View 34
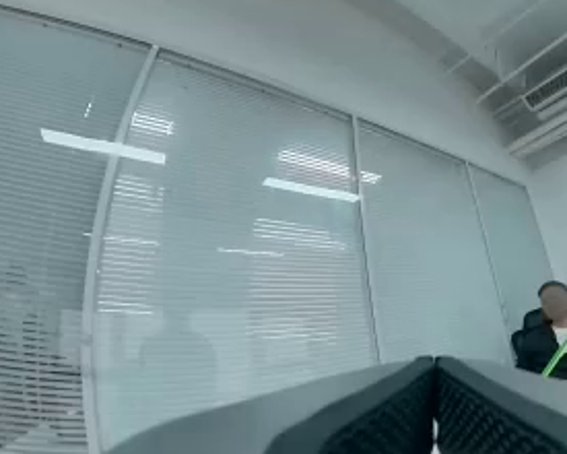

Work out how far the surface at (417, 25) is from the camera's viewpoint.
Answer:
approximately 2.01 m
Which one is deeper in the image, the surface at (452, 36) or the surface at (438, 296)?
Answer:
the surface at (452, 36)
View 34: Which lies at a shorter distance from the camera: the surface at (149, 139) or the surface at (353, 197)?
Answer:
the surface at (149, 139)
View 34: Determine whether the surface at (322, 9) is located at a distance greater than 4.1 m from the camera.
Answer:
no
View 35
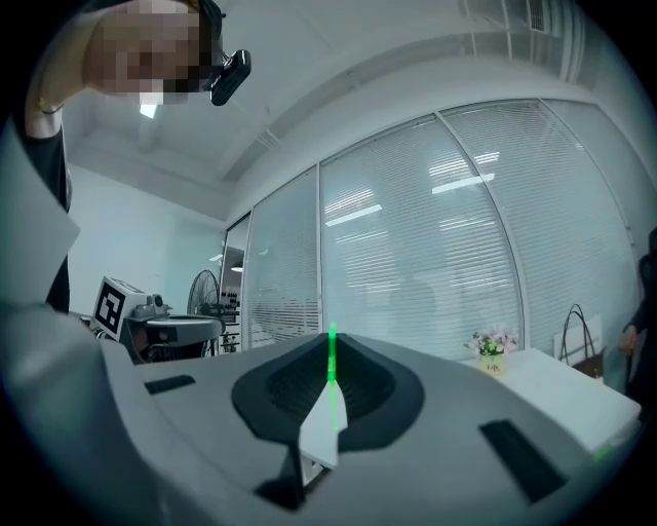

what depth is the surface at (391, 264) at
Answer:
approximately 0.78 m
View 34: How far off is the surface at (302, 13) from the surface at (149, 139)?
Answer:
approximately 1.23 m
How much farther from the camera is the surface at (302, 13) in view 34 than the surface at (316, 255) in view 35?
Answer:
0.69 m
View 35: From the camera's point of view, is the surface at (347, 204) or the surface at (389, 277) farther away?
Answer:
the surface at (347, 204)
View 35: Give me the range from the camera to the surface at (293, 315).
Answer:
approximately 1.06 m
